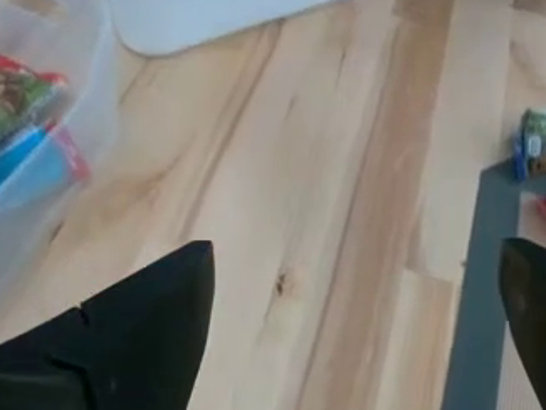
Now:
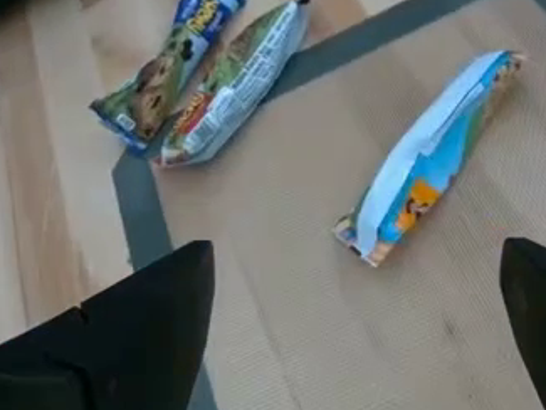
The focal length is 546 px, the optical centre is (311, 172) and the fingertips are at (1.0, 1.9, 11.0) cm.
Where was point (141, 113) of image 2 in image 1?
out of view
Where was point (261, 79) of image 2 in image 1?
out of view
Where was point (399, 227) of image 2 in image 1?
out of view
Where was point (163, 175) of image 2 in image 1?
[533, 217]
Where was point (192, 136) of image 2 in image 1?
out of view
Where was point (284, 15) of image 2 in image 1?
out of view
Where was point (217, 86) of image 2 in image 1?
out of view
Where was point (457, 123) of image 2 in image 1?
out of view
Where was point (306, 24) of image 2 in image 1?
out of view
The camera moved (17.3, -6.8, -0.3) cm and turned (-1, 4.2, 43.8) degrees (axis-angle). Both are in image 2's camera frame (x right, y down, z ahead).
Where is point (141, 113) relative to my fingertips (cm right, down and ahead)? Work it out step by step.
Same point in image 1: out of view, so can't triangulate
Depth ≈ 33.0 cm
Right of the camera = (x - centre x) × depth / focal length = (141 - 311) × 33.0 / 546 = -10.3 cm
Down from the camera = (y - centre y) × depth / focal length = (113 - 172) × 33.0 / 546 = -3.6 cm
From the fingertips = (right, down, depth) - fingertips = (-10.3, -3.6, 33.0) - (1.0, 1.9, 11.0) = (-11.3, -5.5, 22.0) cm
Between the fingers? no
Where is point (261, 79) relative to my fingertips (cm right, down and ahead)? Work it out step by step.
Same point in image 1: out of view, so can't triangulate
Depth ≈ 32.3 cm
Right of the camera = (x - centre x) × depth / focal length = (261 - 311) × 32.3 / 546 = -3.0 cm
Down from the camera = (y - centre y) × depth / focal length = (79 - 172) × 32.3 / 546 = -5.5 cm
From the fingertips = (right, down, depth) - fingertips = (-3.0, -5.5, 32.3) - (1.0, 1.9, 11.0) = (-4.0, -7.4, 21.3) cm
Between the fingers? no
